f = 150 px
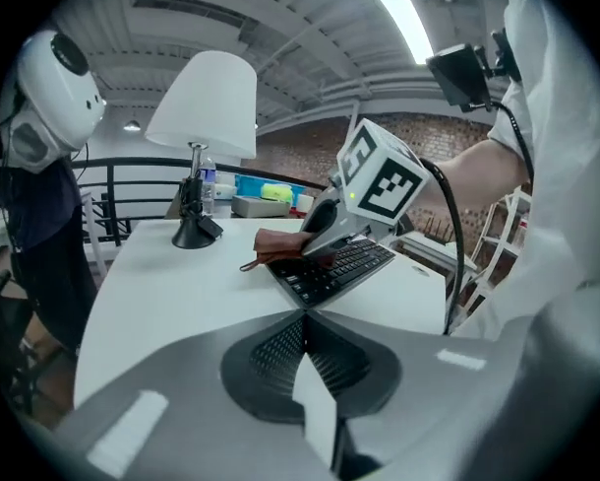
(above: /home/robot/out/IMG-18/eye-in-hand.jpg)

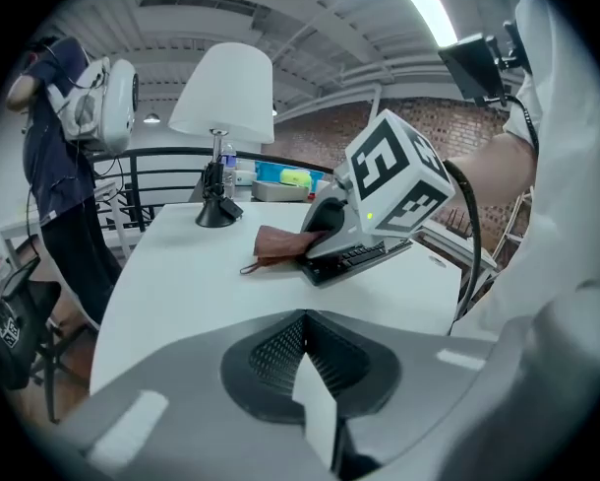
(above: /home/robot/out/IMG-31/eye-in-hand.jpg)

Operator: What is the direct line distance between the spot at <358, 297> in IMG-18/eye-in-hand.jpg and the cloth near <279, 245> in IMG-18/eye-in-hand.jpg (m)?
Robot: Roughly 0.161 meters.
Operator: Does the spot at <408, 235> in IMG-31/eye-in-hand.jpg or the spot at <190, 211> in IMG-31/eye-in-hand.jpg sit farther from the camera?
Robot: The spot at <190, 211> in IMG-31/eye-in-hand.jpg.
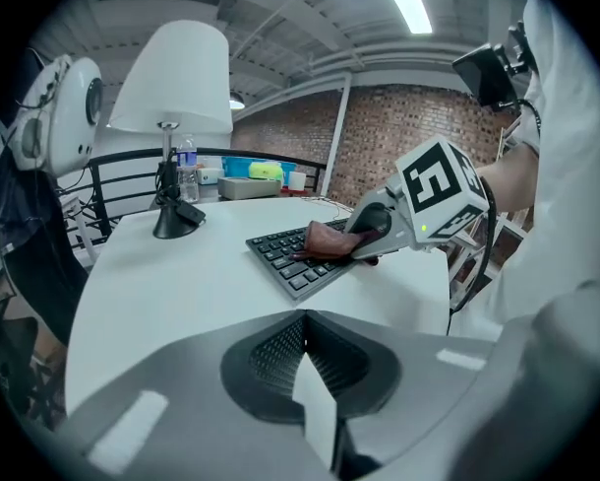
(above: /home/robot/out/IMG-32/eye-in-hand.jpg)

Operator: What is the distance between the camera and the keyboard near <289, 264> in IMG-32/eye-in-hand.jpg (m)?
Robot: Roughly 0.198 meters.
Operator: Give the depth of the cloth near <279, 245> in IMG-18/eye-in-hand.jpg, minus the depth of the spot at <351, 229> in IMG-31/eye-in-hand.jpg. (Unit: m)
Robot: 0.053 meters.
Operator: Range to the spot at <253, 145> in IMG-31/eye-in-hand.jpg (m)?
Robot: Roughly 5.216 meters.
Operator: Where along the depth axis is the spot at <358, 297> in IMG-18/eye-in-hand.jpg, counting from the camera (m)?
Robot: Roughly 0.238 meters.
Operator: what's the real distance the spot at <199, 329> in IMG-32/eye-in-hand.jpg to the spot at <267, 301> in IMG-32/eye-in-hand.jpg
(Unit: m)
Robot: Roughly 0.076 meters.
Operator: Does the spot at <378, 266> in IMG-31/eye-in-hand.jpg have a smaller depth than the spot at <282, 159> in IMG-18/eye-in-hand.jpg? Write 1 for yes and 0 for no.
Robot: 1
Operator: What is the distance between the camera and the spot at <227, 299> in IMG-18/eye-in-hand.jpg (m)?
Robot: Roughly 0.177 meters.
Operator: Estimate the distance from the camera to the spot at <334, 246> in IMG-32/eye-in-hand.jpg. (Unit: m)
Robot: Roughly 0.207 meters.
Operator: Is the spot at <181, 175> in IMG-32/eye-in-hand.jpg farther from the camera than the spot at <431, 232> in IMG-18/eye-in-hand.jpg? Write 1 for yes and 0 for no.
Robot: 0
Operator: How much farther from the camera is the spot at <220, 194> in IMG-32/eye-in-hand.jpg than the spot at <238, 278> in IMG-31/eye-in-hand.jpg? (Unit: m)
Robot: 0.323 meters.
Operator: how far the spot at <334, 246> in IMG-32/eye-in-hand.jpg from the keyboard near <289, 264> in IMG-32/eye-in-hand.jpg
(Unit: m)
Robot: Roughly 0.067 meters.
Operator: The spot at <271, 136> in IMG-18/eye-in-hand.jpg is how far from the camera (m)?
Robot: Roughly 3.963 meters.
